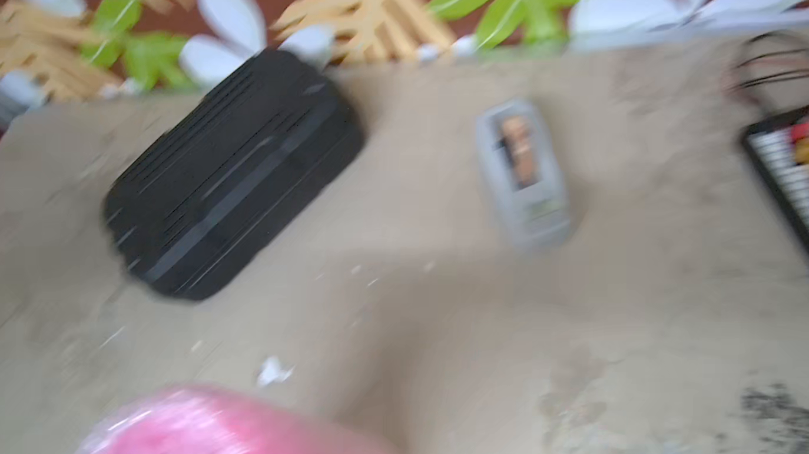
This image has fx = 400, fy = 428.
(1) width of the black oval padded case at column 234, row 171 more than 0.3 metres? (yes/no)
Solution: No.
(2) Given the grey tape dispenser at column 525, row 183, is the black oval padded case at column 234, row 171 left or right of it in the image?
Solution: left
